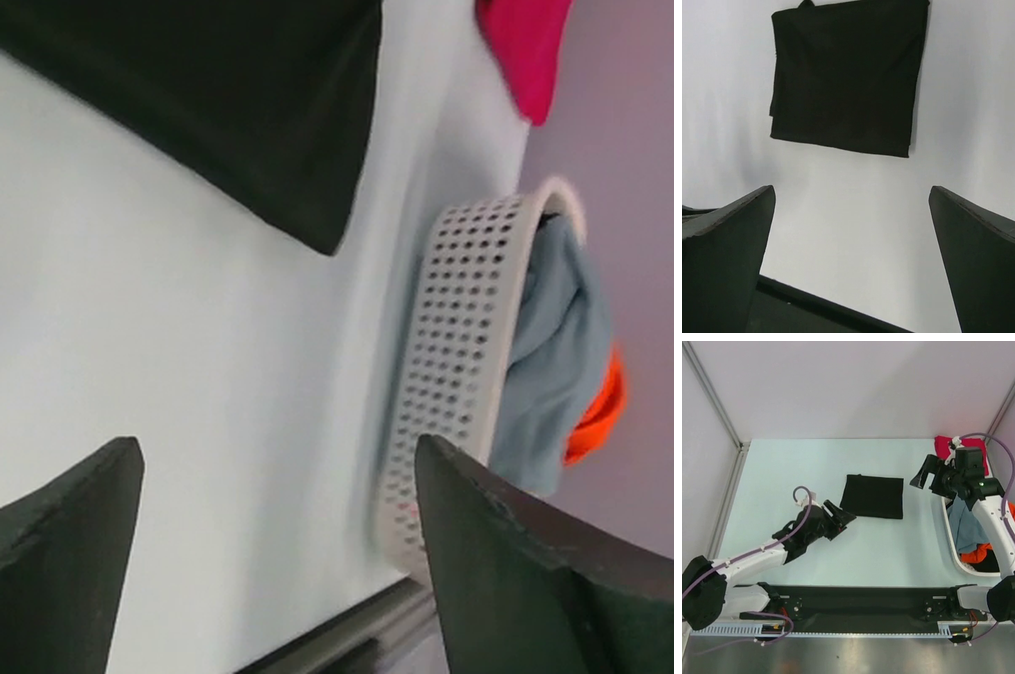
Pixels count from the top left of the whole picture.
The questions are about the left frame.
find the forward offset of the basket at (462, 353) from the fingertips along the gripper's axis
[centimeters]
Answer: 23.4
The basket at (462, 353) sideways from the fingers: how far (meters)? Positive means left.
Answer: -0.137
